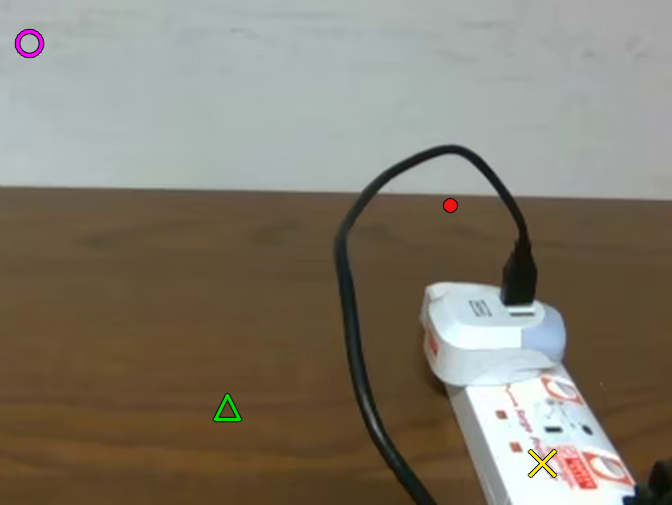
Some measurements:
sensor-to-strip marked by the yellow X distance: 296 mm
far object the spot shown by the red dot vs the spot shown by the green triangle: the spot shown by the red dot
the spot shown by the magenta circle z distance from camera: 542 mm
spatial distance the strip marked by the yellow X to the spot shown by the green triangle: 159 mm
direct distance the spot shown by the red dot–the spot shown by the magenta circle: 380 mm
